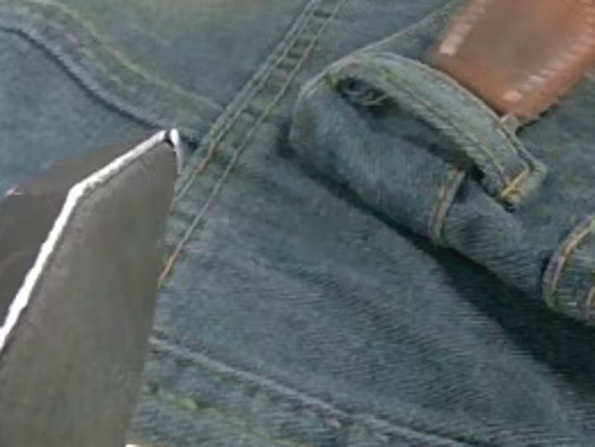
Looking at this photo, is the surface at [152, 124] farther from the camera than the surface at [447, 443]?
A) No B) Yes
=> B
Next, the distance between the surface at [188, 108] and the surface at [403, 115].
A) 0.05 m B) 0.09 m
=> A
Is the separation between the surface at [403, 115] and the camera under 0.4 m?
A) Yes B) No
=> A
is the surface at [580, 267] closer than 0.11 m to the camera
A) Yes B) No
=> B
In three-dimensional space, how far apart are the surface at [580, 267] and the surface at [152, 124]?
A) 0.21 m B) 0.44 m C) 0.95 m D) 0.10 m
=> D
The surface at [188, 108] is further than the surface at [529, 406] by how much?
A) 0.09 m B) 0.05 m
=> B
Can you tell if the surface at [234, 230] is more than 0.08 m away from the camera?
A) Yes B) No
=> A
